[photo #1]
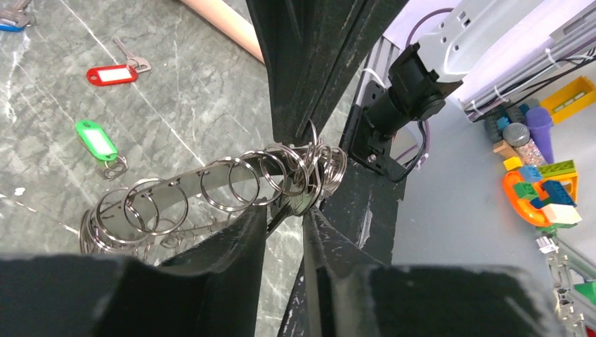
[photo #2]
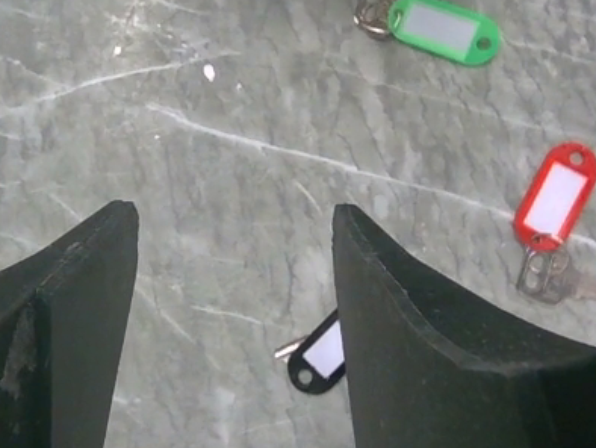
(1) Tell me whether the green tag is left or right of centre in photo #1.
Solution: left
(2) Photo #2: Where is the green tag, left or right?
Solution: right
